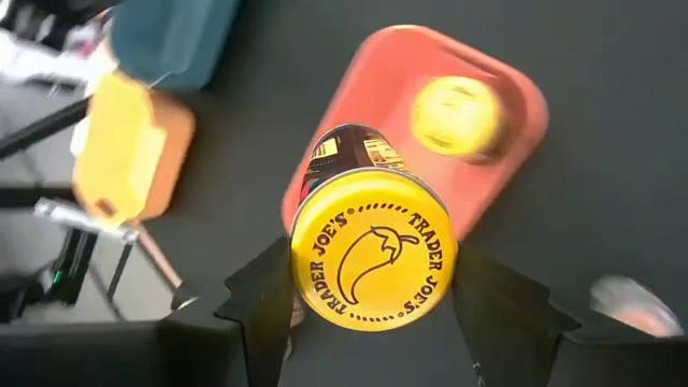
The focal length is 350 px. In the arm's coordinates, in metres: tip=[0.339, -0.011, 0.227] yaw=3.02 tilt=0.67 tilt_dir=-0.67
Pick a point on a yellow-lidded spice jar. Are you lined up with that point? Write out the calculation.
Yellow-lidded spice jar: pixel (370, 253)
Spot straight below the gripper: (378, 253)
Gap right in the picture ~ 0.004 m
Gap up in the picture ~ 0.002 m
Picture right, in the arm's axes = (cos(yaw), sin(yaw)) = (cos(3.02), sin(3.02)) = (-0.993, 0.121)
Picture up, in the arm's axes = (-sin(yaw), cos(yaw)) = (-0.121, -0.993)
Move = gap right * picture right + gap up * picture up = 0.004 * (-0.993, 0.121) + 0.002 * (-0.121, -0.993) = (-0.004, -0.002) m
New position = tip + move = (0.339, -0.011) + (-0.004, -0.002) = (0.335, -0.013) m
Distance to move = sqrt((-0.004)**2 + (-0.002)**2) = 0.004 m
Lined up (within 0.02 m)? 0.004 < 0.02, so yes
